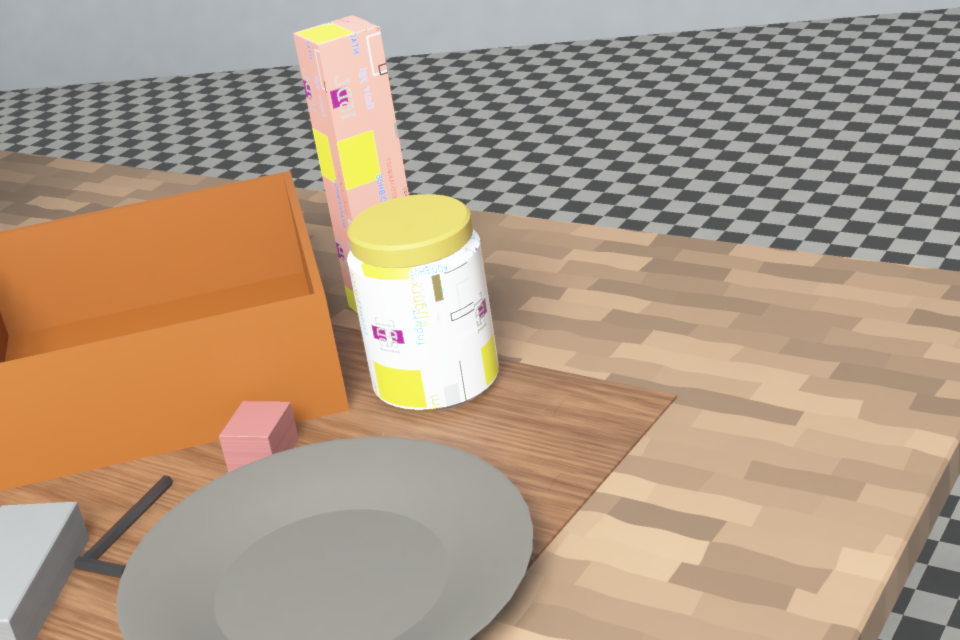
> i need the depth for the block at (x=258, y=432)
Maybe 846 mm.
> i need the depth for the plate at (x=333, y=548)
Maybe 777 mm.
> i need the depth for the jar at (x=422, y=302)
Maybe 849 mm.
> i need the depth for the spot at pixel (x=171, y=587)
Maybe 753 mm.
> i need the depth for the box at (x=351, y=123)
Maybe 941 mm.
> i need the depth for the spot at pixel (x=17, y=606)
Maybe 732 mm.
